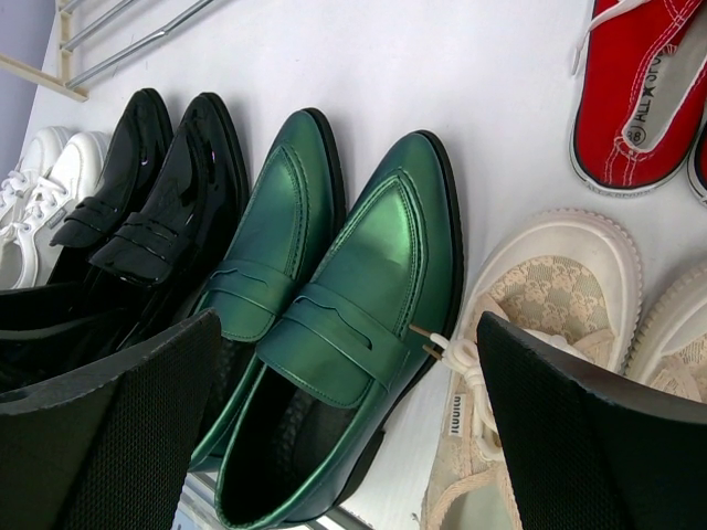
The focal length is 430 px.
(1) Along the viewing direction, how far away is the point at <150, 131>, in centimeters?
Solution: It's roughly 44.5 centimeters from the lens.
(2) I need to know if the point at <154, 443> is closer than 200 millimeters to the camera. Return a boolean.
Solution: true
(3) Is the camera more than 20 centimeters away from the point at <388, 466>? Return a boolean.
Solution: true
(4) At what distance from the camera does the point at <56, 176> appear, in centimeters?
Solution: Somewhere near 51.4 centimeters.
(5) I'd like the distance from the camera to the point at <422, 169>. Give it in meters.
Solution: 0.288 meters, roughly.
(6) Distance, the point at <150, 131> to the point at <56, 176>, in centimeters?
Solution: The distance is about 16.5 centimeters.
